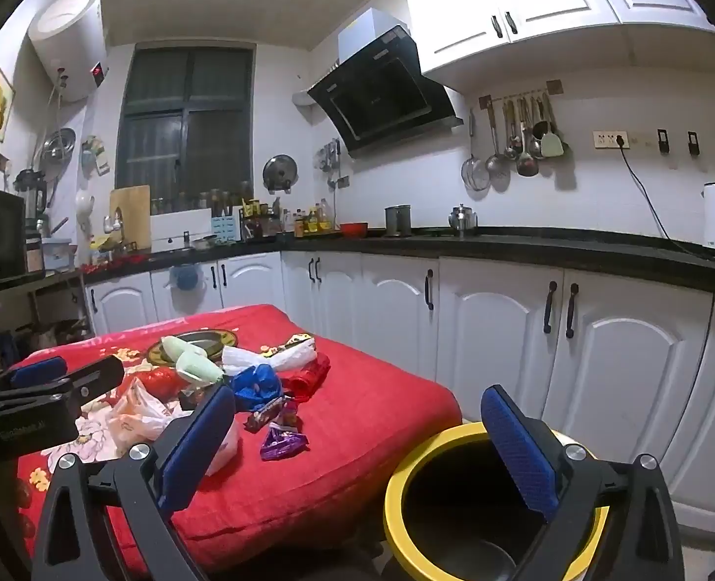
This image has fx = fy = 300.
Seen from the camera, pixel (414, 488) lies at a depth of 31 centimetres.
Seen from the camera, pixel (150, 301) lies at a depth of 141 centimetres.
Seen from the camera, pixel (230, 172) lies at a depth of 216 centimetres.
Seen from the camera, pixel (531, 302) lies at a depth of 66 centimetres.
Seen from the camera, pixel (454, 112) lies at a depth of 121 centimetres.
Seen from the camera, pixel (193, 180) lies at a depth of 203 centimetres.
